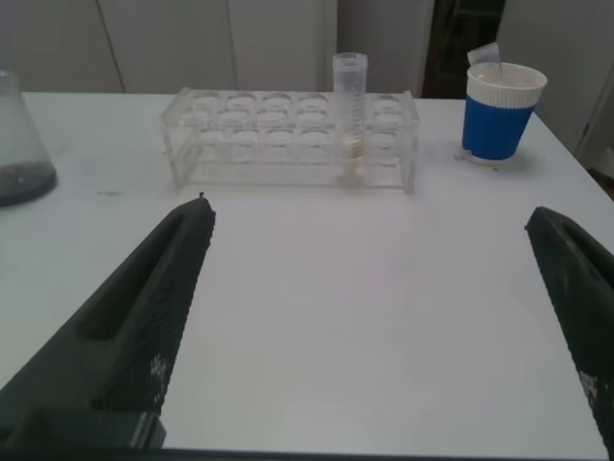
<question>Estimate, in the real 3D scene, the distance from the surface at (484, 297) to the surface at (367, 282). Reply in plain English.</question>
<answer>A string stretched from the surface at (484, 297) to the surface at (367, 282) would measure 3.4 inches.</answer>
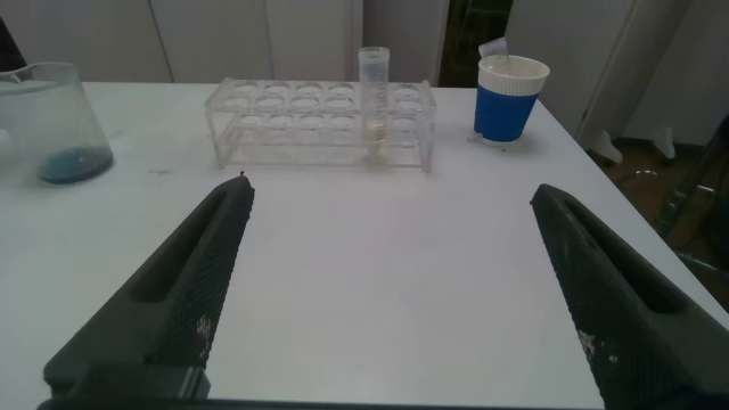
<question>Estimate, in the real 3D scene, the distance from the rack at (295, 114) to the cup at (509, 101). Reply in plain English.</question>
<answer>A string stretched from the rack at (295, 114) to the cup at (509, 101) would measure 9.4 inches.</answer>
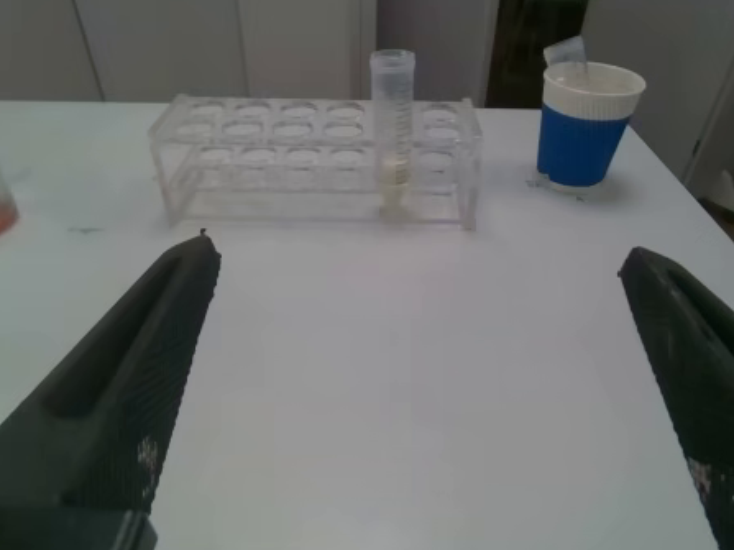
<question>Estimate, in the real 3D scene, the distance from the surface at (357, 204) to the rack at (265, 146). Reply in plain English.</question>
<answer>A string stretched from the surface at (357, 204) to the rack at (265, 146) would measure 3.3 inches.</answer>
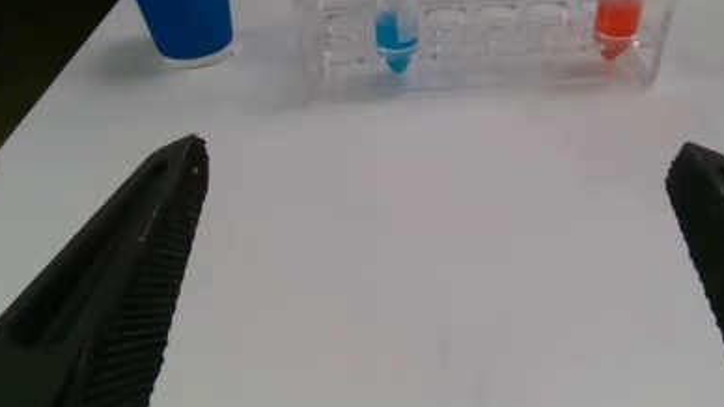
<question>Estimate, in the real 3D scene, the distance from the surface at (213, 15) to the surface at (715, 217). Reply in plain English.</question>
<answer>A string stretched from the surface at (213, 15) to the surface at (715, 217) would measure 15.9 inches.</answer>
